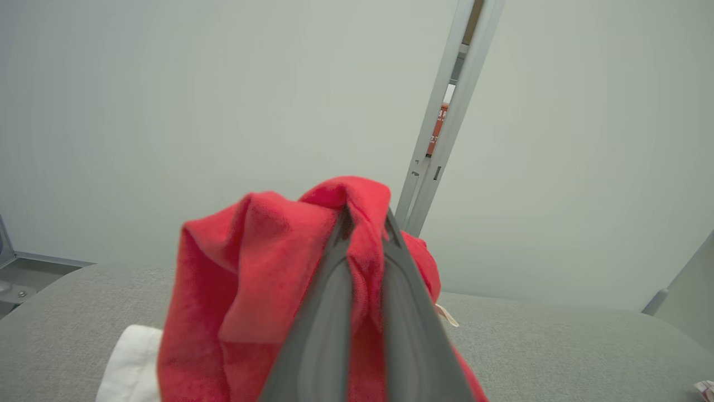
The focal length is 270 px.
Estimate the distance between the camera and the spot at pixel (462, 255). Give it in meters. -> roughly 0.730 m
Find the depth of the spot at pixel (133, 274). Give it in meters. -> roughly 0.361 m
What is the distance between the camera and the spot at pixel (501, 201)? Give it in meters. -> roughly 0.670 m
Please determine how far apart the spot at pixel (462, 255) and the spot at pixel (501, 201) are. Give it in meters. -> roughly 0.176 m
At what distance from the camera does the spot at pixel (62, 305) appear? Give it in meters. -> roughly 0.297 m
